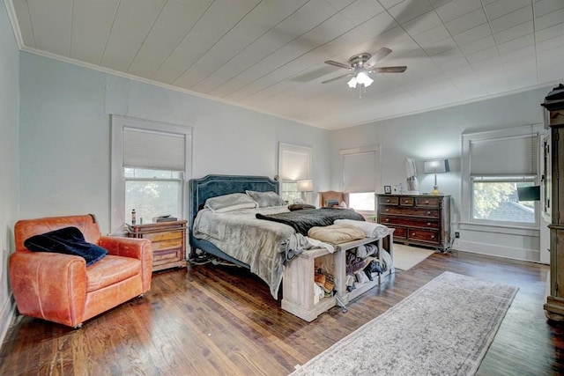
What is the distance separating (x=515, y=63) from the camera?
319cm

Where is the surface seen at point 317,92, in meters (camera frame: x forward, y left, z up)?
(4.15, -0.60, 1.59)

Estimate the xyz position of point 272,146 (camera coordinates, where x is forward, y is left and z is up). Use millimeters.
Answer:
(5422, 202, 904)

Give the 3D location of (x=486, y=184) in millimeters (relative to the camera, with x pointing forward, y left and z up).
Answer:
(4543, -3733, 64)

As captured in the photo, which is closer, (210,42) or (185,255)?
(210,42)

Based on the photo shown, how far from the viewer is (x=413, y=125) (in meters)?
5.38

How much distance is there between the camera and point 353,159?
6453mm

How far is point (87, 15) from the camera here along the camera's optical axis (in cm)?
227

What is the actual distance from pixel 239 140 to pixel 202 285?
2788 millimetres

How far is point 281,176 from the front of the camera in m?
5.57

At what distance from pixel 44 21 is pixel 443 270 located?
5.51m

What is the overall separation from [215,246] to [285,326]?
1.69m

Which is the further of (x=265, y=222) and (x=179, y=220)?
(x=179, y=220)

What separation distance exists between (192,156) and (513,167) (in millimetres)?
5440

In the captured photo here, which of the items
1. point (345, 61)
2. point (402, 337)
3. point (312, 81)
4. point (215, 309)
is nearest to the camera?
point (402, 337)

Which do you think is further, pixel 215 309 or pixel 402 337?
pixel 215 309

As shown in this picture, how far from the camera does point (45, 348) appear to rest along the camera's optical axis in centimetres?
188

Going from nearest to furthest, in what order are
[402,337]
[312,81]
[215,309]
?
[402,337]
[215,309]
[312,81]

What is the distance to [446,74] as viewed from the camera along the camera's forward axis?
3498 millimetres

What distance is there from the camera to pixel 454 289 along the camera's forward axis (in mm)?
2918

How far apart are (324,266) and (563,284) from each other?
2.09 m

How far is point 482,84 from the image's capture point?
386 cm

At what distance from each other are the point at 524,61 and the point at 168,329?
5.00 m
